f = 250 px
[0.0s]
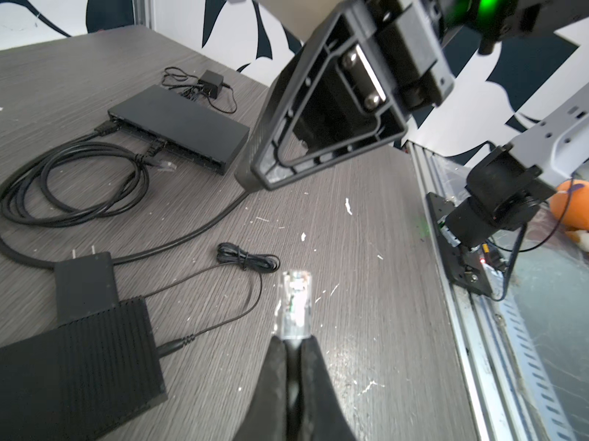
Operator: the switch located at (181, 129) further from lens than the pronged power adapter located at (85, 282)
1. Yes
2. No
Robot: 1.
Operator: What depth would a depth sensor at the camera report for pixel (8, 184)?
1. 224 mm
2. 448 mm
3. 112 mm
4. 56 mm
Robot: 1.
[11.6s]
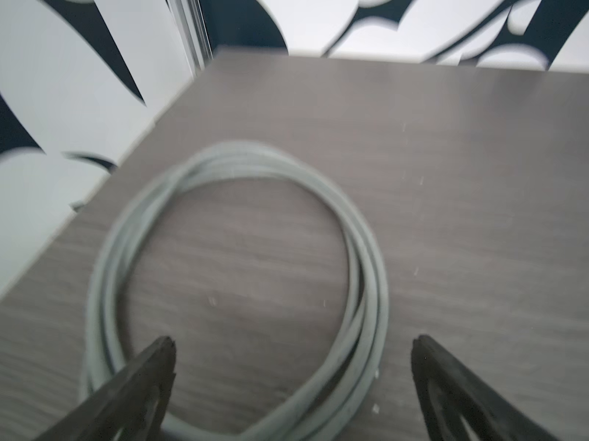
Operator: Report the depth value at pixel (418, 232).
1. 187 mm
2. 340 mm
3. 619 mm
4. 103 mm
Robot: 1.
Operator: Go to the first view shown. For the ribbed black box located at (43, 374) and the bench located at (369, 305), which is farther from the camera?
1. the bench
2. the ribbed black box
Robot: 1.
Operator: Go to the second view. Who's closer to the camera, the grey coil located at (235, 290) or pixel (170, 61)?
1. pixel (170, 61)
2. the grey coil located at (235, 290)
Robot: 2.
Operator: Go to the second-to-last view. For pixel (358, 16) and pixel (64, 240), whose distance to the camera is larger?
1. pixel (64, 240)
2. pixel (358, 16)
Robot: 1.
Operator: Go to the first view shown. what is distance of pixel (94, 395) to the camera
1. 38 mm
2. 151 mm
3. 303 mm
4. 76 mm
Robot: 2.
